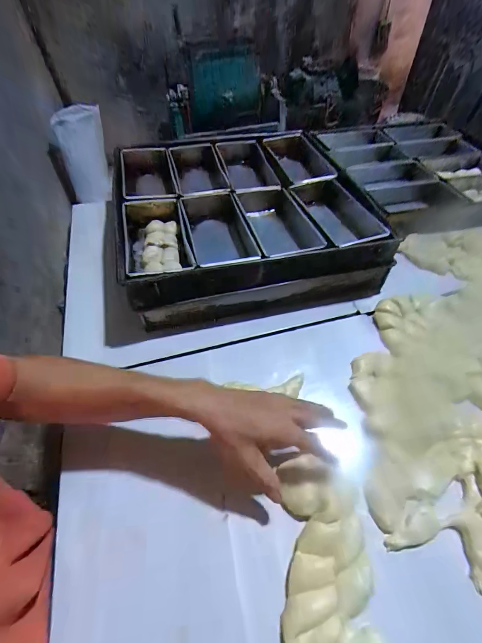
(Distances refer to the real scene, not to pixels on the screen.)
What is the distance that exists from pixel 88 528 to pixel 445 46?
112.2cm

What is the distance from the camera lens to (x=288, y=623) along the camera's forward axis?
11.60 inches

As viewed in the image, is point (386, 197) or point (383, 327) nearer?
point (383, 327)

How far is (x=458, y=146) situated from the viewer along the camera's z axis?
85.9 cm

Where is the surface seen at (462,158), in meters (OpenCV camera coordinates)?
(0.606, -0.445, 0.860)

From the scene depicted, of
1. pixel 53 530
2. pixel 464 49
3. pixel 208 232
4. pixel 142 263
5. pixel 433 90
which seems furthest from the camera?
pixel 433 90

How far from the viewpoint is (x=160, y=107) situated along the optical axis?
583 millimetres

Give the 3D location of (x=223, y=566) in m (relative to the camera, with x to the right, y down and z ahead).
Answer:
(-0.019, 0.270, 0.346)

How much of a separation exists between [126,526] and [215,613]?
0.133 meters

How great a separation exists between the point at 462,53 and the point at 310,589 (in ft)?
3.487

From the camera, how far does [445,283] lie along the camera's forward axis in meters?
0.597

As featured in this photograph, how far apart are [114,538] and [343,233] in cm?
67.6

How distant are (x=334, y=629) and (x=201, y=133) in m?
0.835

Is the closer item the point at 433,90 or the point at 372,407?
the point at 372,407

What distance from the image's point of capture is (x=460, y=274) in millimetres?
608

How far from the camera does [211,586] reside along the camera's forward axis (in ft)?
1.118

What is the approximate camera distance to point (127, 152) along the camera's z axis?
0.717 meters

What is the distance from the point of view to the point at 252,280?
0.494 meters

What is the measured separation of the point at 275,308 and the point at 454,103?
77.2cm

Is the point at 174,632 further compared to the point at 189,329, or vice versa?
the point at 189,329

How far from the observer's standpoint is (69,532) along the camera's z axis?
36.4cm

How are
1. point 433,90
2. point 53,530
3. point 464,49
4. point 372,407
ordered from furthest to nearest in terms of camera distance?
1. point 433,90
2. point 464,49
3. point 372,407
4. point 53,530

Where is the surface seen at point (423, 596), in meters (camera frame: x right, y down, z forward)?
(0.189, 0.284, 0.324)
